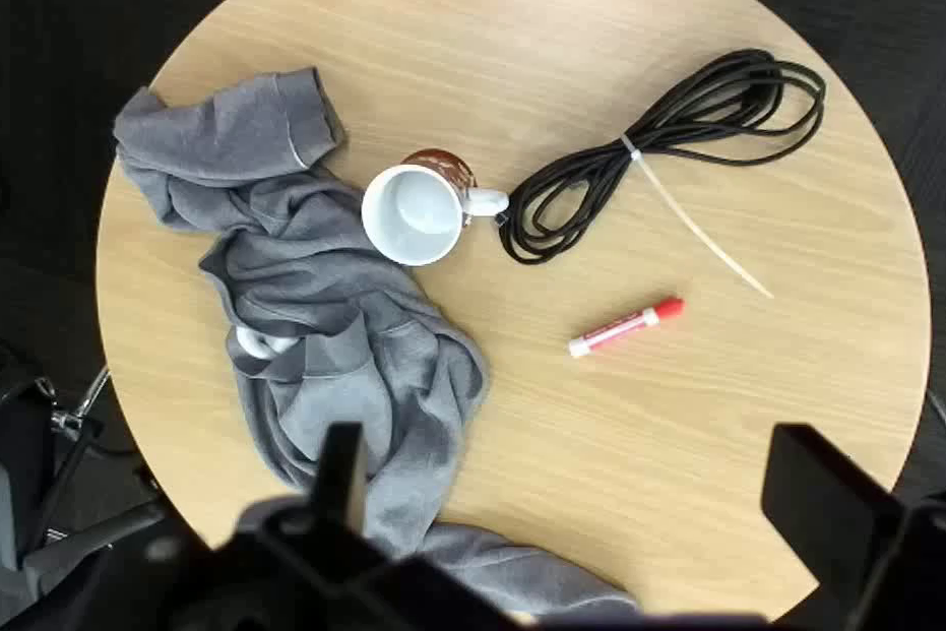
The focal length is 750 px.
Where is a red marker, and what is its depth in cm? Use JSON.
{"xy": [648, 316], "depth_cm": 73.5}
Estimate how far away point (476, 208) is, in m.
0.67
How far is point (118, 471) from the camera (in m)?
1.96
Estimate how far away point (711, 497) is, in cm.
81.8
